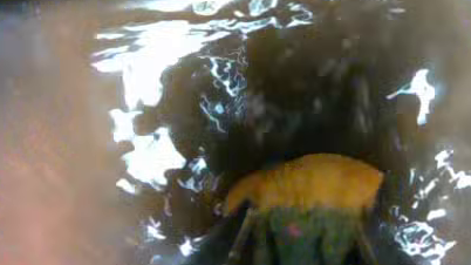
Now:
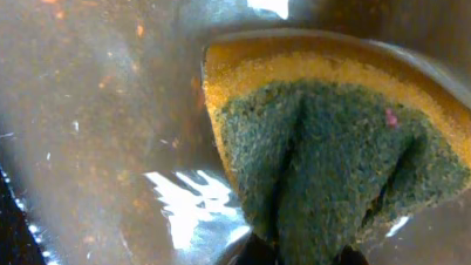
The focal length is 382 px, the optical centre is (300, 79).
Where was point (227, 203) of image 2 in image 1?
out of view
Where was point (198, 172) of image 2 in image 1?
out of view
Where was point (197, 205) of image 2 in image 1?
out of view
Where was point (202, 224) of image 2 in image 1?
out of view
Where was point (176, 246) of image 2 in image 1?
out of view
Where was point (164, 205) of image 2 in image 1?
out of view
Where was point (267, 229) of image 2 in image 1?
on the gripper
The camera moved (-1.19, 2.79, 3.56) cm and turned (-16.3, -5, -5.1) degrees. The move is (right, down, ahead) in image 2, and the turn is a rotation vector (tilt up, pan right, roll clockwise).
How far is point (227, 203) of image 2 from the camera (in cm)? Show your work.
Same point in image 1: out of view, so can't triangulate
Depth ≈ 9.1 cm
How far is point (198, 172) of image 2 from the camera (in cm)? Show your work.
Same point in image 1: out of view, so can't triangulate
Depth ≈ 8.7 cm
